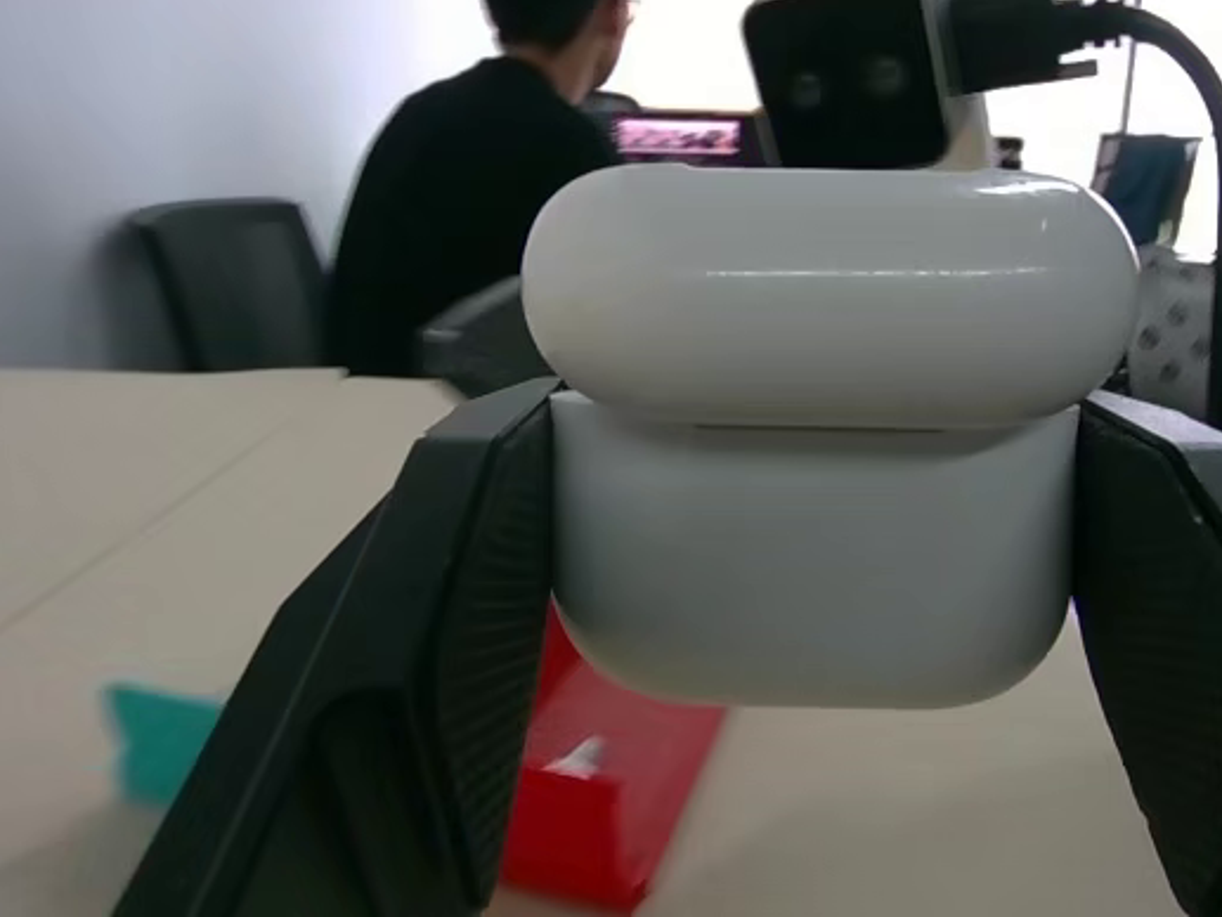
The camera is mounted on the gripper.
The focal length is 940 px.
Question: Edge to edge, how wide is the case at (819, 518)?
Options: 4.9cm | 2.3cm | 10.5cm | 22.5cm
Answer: 4.9cm

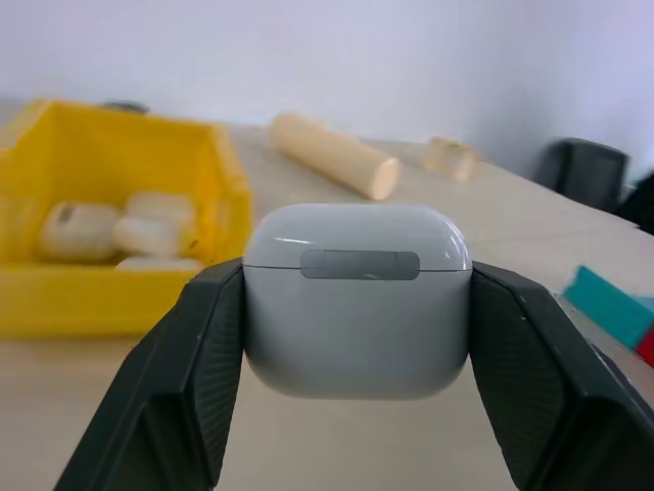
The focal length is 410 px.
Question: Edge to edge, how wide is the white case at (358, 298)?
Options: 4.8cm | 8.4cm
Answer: 4.8cm

